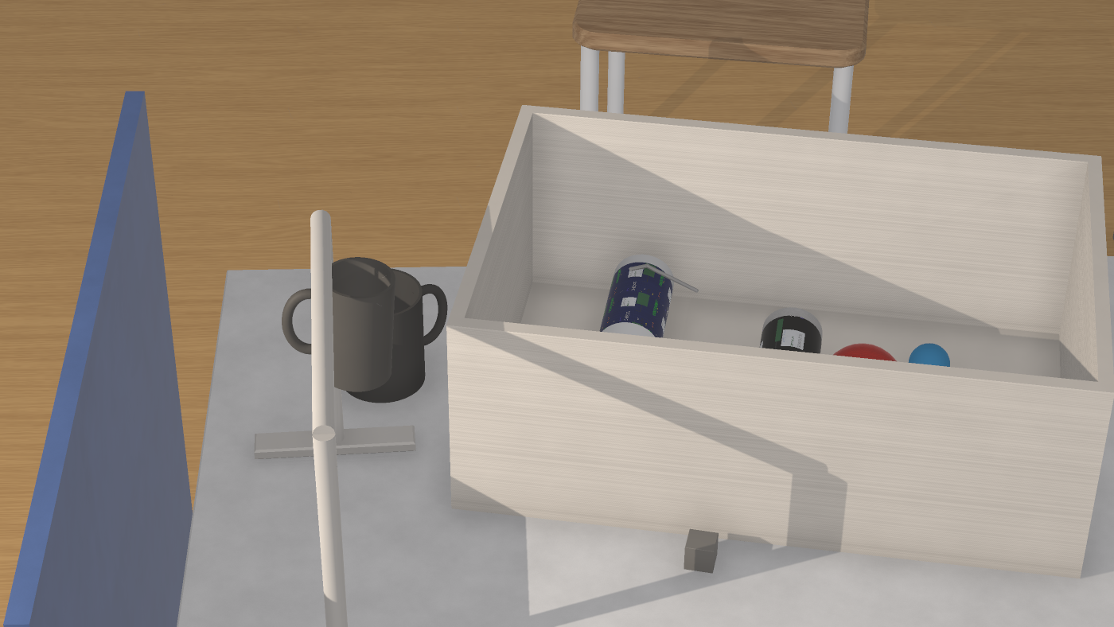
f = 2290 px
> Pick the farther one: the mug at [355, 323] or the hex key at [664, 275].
the hex key
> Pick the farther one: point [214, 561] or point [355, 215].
point [355, 215]
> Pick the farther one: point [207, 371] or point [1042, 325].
point [207, 371]
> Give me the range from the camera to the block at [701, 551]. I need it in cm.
214 centimeters
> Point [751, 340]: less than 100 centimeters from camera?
no
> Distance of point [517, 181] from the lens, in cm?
235 centimeters
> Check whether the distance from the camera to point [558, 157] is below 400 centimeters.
yes
